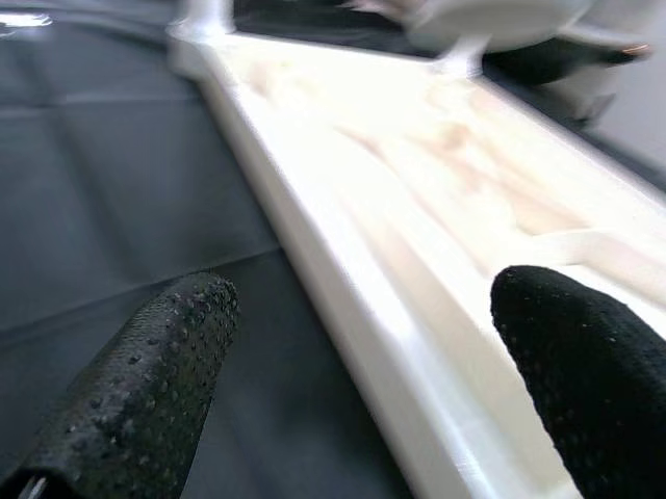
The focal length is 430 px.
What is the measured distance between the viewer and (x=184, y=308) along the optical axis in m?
0.079

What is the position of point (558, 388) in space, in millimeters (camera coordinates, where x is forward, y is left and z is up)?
(77, -39, -26)

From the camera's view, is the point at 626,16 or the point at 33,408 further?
the point at 626,16

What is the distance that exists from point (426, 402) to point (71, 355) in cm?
14.3

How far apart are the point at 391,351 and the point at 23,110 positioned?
28.2 cm

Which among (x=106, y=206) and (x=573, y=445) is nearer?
(x=573, y=445)

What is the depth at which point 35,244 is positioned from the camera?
201mm

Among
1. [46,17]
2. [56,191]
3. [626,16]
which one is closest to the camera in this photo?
[56,191]

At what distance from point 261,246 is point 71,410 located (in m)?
0.189

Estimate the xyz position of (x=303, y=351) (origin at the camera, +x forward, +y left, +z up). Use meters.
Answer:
(0.201, 0.018, -0.050)

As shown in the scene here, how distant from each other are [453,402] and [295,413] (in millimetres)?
67

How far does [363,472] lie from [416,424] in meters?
0.028

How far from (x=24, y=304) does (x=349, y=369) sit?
144mm

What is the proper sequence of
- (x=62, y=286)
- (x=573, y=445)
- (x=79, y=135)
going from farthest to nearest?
(x=79, y=135) → (x=62, y=286) → (x=573, y=445)

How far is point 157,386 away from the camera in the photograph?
64mm

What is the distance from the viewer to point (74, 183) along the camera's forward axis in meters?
0.239

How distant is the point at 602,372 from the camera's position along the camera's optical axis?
0.217 ft

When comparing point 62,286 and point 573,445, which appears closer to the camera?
point 573,445

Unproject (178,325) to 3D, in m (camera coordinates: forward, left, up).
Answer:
(0.074, 0.028, -0.014)

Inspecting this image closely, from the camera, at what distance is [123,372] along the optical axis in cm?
6.2

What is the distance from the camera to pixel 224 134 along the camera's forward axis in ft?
1.047

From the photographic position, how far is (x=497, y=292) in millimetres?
100

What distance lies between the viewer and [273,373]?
0.187 meters
